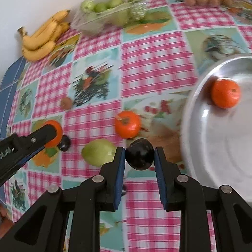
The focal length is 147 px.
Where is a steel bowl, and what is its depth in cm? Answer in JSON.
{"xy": [207, 147], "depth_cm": 16.7}
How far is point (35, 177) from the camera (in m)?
0.236
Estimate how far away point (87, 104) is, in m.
0.249
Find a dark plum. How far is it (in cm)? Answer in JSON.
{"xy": [139, 153], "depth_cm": 11.3}
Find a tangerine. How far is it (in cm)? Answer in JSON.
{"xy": [226, 93], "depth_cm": 15.2}
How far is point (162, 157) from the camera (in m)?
0.100
